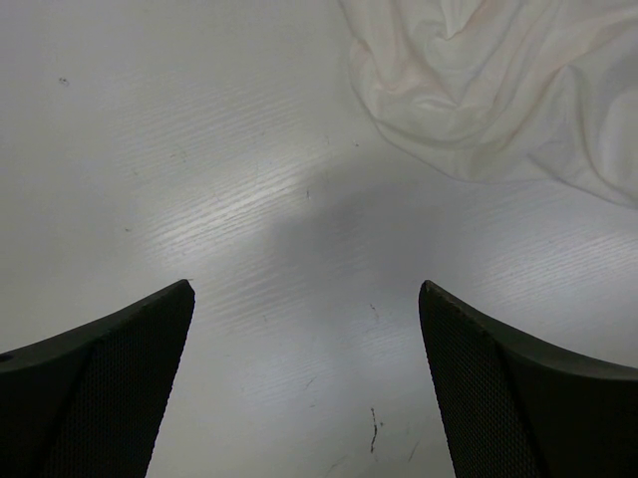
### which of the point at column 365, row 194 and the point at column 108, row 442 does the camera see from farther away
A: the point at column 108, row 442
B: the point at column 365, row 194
B: the point at column 365, row 194

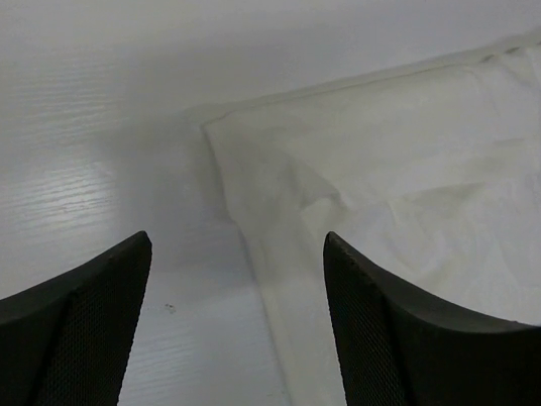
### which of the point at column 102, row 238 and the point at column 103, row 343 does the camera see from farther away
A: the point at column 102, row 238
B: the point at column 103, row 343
A: the point at column 102, row 238

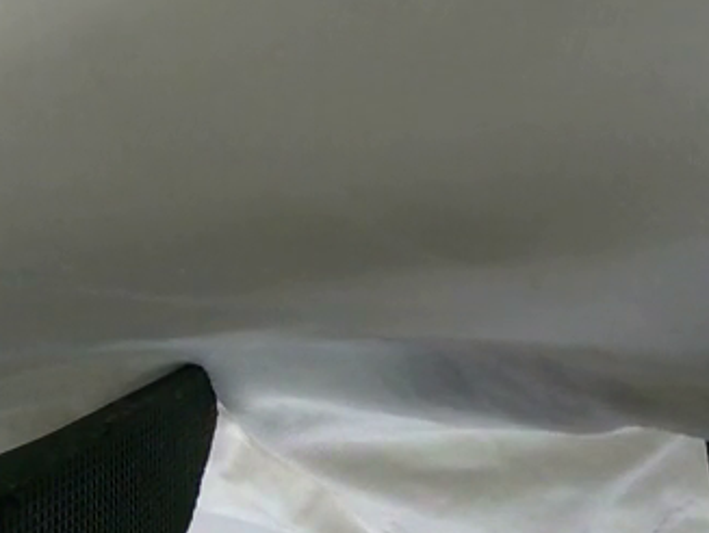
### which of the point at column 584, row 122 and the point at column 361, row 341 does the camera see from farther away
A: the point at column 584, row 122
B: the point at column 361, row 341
B: the point at column 361, row 341

